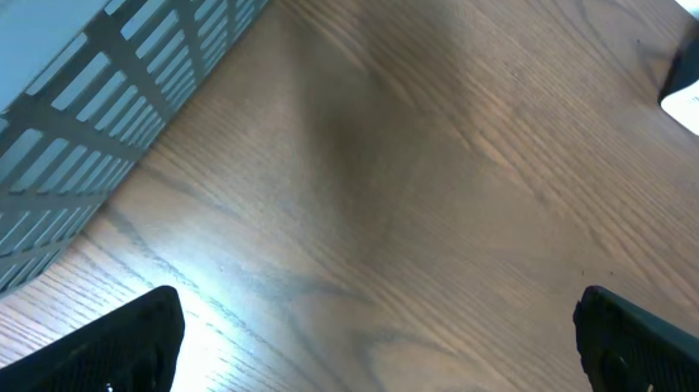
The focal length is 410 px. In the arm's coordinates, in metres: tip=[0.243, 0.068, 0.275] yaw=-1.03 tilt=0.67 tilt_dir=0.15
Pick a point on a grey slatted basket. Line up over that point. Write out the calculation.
Grey slatted basket: at (61, 144)
Going straight down, the gripper lands at: (280, 249)
Error right in the image ≈ -0.111 m
Error up in the image ≈ 0.055 m
Image right, in the arm's axes = (cos(yaw), sin(yaw)) = (cos(-1.03), sin(-1.03)) = (0.515, -0.857)
Image up, in the arm's axes = (-sin(yaw), cos(yaw)) = (0.857, 0.515)
Move = error right · image right + error up · image up = -0.111 · (0.515, -0.857) + 0.055 · (0.857, 0.515) = (-0.010, 0.123) m
New position = tip + move = (0.243, 0.068) + (-0.010, 0.123) = (0.233, 0.191) m
Distance to move = √((-0.010)² + 0.123²) = 0.123 m
Lined up before the move (within 0.02 m)? 0.123 ≥ 0.02, so no
